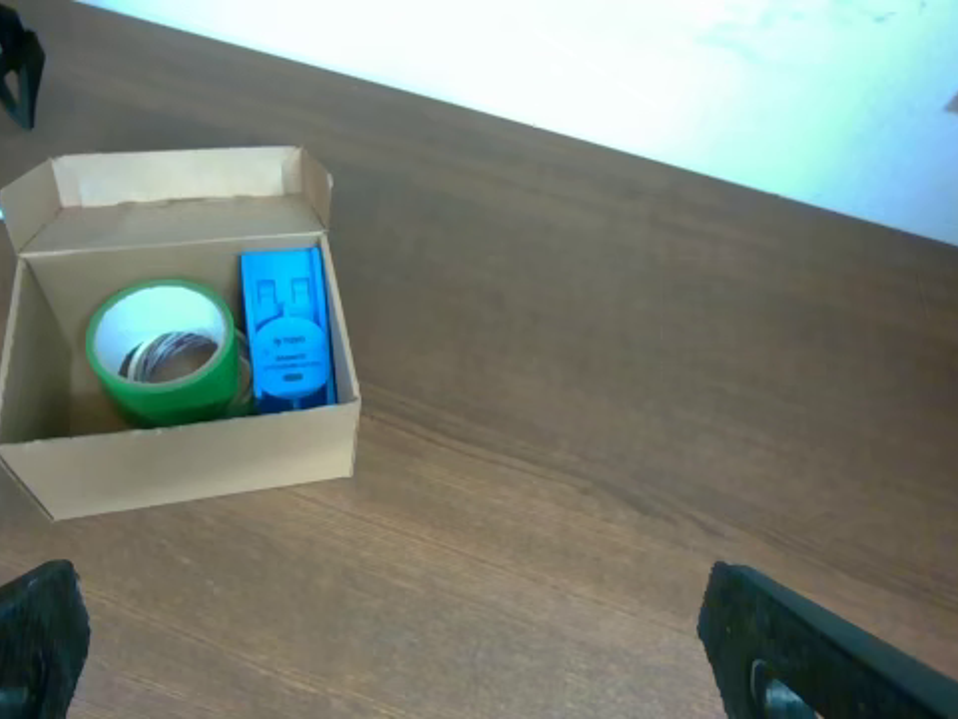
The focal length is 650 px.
Would a 27 in advance of the TCP along its approach vector fall short of the green tape roll? -> No.
from the fingertips, is the blue case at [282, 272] under 23 in away -> Yes.
How much space is there between your fingertips and the box at [122, 220]? -> Approximately 16.4 in.
How big is the sideways gap from the hand to the green tape roll, and which way? -> Left: 6.6 in.
